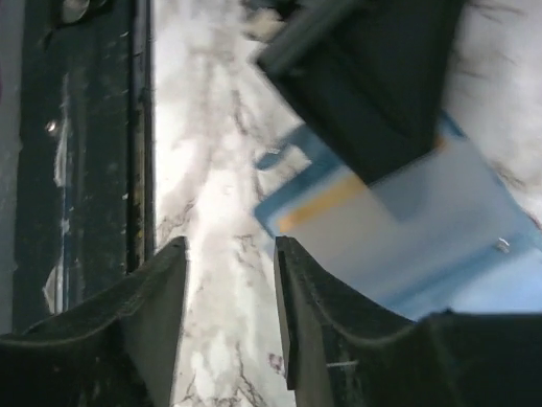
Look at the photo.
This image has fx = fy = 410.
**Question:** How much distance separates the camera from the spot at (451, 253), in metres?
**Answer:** ~0.193 metres.

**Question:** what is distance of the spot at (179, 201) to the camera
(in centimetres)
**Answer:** ~26.4 centimetres.

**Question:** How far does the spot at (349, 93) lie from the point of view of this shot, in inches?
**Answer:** ~5.6 inches.

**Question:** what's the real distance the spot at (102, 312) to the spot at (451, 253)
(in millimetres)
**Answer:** ~162 millimetres.

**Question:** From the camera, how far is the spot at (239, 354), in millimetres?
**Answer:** ~236 millimetres.

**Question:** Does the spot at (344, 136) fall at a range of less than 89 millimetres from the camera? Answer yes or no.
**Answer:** No.

